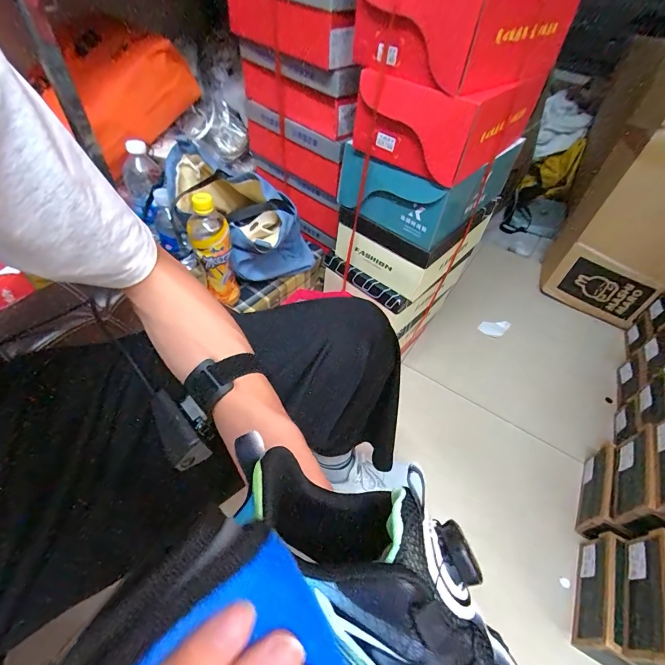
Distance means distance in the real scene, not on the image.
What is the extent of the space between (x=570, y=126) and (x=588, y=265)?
0.674m

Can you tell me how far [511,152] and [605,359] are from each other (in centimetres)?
74.0

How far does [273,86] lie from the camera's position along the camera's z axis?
73.6cm

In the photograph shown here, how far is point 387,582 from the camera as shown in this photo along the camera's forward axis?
138mm

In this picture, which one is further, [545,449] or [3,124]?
[545,449]

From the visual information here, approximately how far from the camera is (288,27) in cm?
63.7

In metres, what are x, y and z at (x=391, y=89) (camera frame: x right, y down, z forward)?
(0.089, -0.365, 0.530)

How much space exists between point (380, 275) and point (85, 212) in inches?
21.29

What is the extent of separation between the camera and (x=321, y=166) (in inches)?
29.31

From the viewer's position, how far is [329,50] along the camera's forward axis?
0.588m

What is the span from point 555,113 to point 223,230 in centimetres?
140.4

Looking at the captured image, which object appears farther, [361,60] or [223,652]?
[361,60]

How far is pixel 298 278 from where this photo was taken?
31.10 inches

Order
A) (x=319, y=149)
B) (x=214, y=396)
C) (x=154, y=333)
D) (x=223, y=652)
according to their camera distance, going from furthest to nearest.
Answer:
(x=319, y=149) → (x=154, y=333) → (x=214, y=396) → (x=223, y=652)

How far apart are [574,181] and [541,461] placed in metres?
1.267

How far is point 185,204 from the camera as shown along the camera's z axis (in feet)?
2.371

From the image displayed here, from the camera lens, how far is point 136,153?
649 mm

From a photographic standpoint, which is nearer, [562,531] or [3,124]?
[3,124]

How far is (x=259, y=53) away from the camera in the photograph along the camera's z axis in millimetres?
727

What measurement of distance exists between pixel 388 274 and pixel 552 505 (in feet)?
2.123

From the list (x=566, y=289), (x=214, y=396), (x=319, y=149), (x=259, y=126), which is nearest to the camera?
(x=214, y=396)

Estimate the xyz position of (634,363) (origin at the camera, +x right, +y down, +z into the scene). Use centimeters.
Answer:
(86.3, 8.8, 100.3)

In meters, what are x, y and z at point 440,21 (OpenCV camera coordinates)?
(0.148, -0.428, 0.484)
